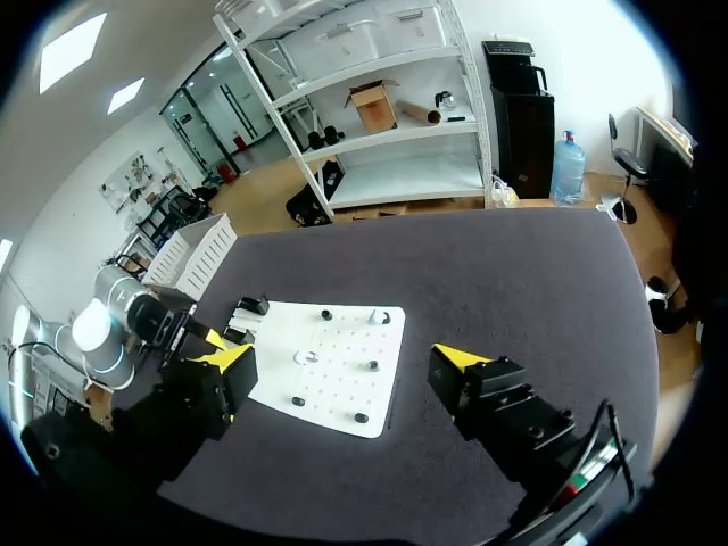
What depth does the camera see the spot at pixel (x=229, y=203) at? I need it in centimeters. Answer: roughly 325.7 cm
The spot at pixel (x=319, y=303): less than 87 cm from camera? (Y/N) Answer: Y
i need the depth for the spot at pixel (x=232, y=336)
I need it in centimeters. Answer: roughly 32.7 cm
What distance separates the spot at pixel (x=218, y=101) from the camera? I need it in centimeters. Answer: roughly 299.0 cm
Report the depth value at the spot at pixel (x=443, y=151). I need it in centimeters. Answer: roughly 157.2 cm
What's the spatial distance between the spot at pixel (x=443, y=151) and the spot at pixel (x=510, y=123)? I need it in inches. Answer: roughly 26.3 in
